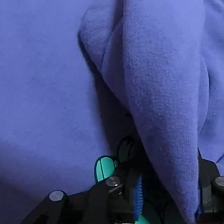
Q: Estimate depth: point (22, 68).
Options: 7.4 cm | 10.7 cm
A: 10.7 cm
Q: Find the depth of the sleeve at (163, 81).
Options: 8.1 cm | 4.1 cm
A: 8.1 cm
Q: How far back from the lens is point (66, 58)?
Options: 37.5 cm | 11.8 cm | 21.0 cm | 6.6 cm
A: 11.8 cm
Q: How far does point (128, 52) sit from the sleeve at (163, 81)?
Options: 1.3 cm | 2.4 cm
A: 2.4 cm
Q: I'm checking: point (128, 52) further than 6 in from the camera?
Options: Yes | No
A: No
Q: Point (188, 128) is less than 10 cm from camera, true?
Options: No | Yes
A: Yes
